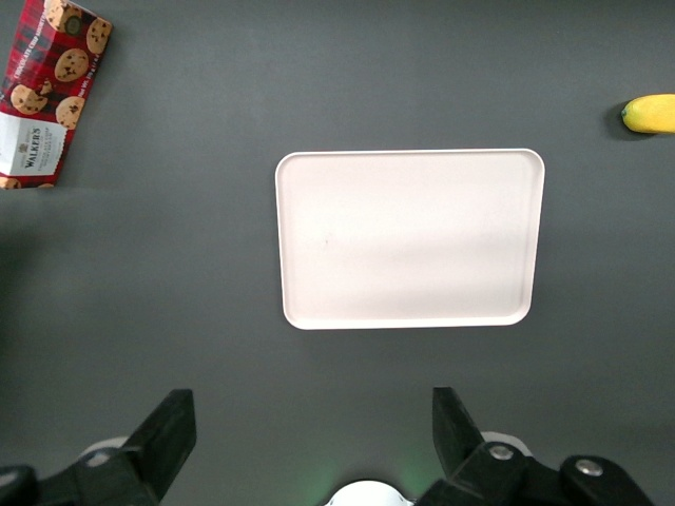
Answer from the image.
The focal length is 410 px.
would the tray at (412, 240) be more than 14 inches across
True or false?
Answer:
False.
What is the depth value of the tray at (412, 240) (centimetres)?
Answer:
58.4
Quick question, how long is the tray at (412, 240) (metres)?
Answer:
0.369
